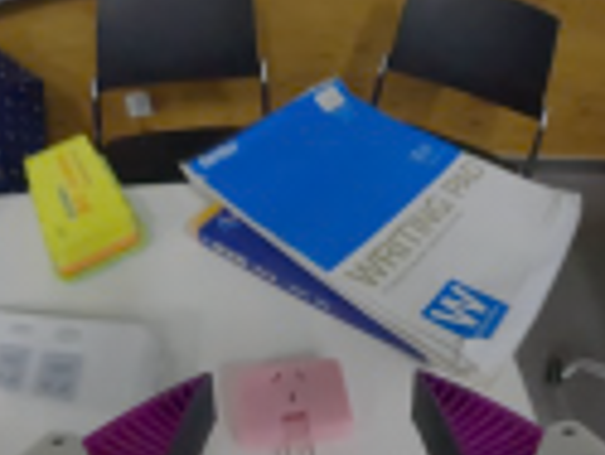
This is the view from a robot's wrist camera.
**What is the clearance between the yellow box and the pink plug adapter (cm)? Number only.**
14.4

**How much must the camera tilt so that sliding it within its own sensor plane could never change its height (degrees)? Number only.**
46

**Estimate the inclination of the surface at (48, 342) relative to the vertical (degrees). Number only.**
88

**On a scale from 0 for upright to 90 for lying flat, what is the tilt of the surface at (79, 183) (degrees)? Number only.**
90

